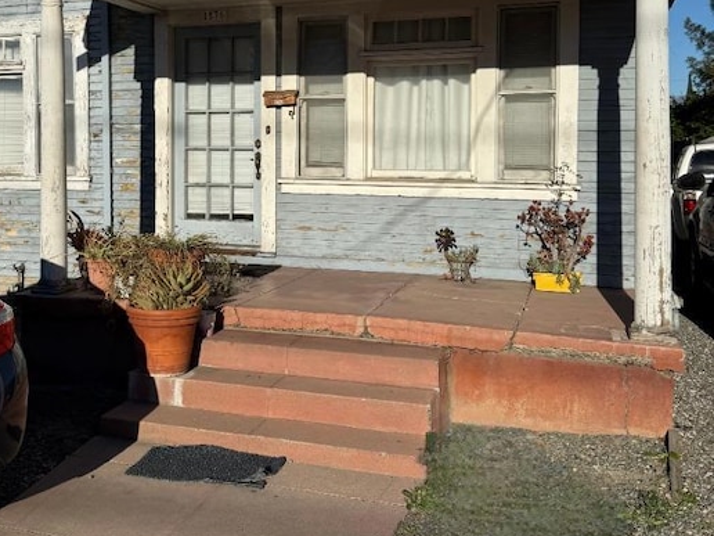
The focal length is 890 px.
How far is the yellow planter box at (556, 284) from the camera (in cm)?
688.7
